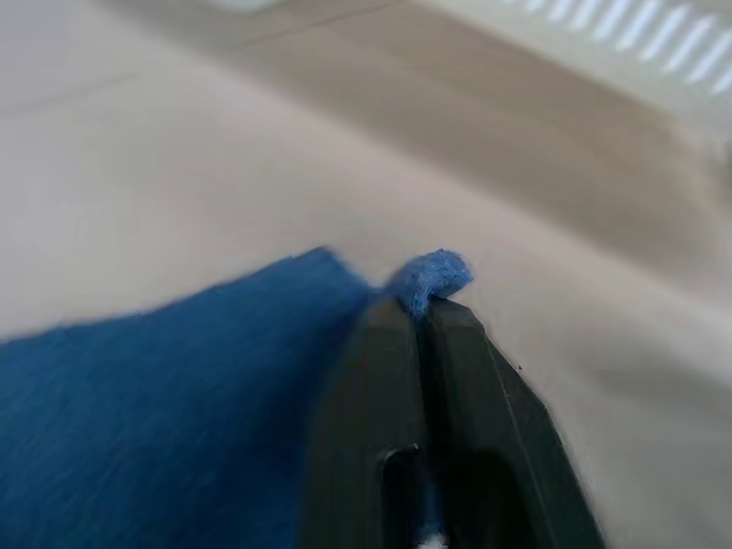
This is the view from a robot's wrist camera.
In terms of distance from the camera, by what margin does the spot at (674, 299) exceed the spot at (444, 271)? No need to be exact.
Roughly 10 cm.
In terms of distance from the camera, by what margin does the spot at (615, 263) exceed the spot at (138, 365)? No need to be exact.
Roughly 11 cm.
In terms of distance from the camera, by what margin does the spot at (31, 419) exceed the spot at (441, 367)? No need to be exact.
Roughly 2 cm.
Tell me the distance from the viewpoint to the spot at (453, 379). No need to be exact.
It's roughly 7 cm from the lens.
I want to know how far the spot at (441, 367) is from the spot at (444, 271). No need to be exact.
3 cm
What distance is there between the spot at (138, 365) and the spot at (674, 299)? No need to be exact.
Approximately 21 cm.
